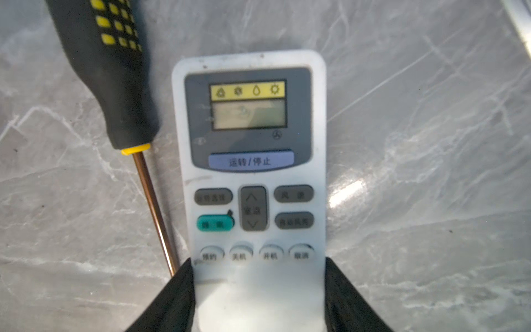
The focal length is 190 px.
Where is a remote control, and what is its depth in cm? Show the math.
Location: (252, 178)
Endpoints: (184, 193), (326, 190)
Span in pixels = sqrt((326 - 184)^2 + (193 - 190)^2) = 142 px
Physical span ≈ 6.0 cm
Distance from the camera = focal length * physical span / span in pixels = 190 * 6.0 / 142 = 8.0 cm
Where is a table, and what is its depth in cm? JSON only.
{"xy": [416, 144], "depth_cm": 9.1}
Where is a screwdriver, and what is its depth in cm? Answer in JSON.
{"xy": [115, 86], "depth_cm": 8.1}
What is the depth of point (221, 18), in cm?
8.7
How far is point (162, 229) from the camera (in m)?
0.111
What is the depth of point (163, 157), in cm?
10.8
